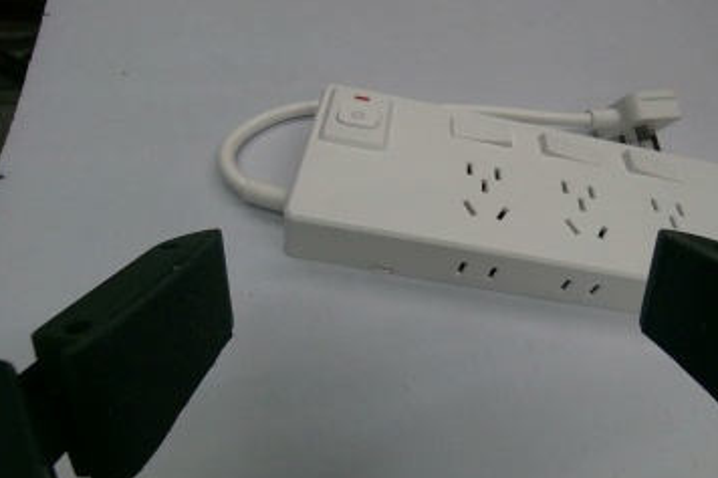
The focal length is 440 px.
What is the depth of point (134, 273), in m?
0.072
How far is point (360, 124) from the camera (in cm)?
19.2
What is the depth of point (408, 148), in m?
0.192
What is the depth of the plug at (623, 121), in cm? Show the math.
Actual size: about 4.5 cm
Endpoints: (593, 121), (672, 121)
Size in the image = 672 - 593 = 79 px
Distance from the camera = focal length * actual size / size in the image = 440 * 4.5 / 79 = 25.1 cm
